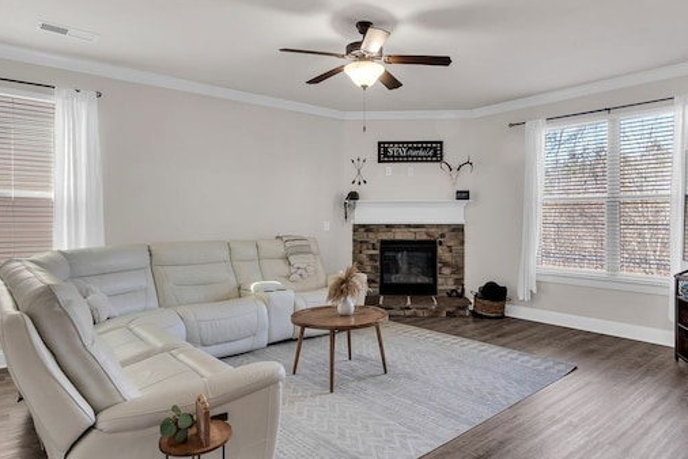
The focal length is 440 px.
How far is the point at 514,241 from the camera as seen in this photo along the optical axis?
5.40 meters

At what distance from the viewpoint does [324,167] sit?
6.03 meters

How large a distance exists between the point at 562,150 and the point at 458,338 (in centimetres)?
251

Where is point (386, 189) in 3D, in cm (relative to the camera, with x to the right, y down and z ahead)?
(60, -55, 606)

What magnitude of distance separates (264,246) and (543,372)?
124 inches

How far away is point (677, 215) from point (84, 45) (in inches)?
215

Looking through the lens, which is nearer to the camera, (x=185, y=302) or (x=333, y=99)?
(x=185, y=302)

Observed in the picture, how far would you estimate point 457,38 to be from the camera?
3442 millimetres

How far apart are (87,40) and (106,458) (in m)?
3.34

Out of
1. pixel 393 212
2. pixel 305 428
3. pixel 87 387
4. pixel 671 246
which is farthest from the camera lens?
pixel 393 212

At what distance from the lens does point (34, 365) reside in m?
1.60

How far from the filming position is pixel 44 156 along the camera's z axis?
417cm

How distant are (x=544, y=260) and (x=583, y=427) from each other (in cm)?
282

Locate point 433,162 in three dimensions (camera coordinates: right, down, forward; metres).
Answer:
(1.23, -0.92, 5.96)

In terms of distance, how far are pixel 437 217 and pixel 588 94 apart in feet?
7.57

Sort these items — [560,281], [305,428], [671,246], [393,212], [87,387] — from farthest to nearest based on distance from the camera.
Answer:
[393,212] → [560,281] → [671,246] → [305,428] → [87,387]

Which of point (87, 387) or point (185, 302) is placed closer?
point (87, 387)

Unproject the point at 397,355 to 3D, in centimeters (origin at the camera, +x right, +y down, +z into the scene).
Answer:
(50, 116, 404)

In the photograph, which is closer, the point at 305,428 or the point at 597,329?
the point at 305,428

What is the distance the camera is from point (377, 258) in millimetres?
6089

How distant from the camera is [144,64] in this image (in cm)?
433

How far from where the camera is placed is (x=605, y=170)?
4610mm

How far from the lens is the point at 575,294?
486cm
